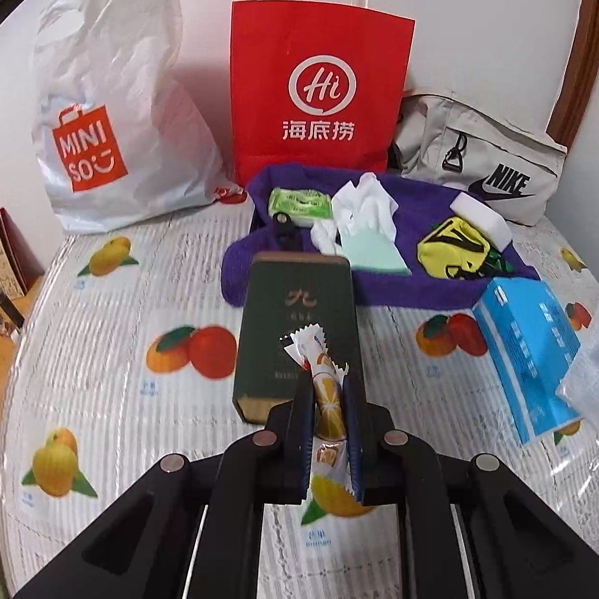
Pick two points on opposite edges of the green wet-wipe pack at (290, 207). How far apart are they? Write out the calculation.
Physical size ≈ 7.4 cm
Edges: (267, 206), (331, 209)
Size in the image = √((331 − 267)² + (209 − 206)²) = 64 px
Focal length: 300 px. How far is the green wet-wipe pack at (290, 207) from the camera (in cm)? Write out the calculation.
Distance from the camera = focal length × physical size / size in the image = 300 × 7.4 / 64 = 34.7 cm
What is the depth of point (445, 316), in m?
0.295
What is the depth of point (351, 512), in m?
0.172
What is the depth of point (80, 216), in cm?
27.9
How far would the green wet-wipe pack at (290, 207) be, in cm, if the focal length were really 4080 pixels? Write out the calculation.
Distance from the camera = focal length × physical size / size in the image = 4080 × 7.4 / 64 = 471.8 cm
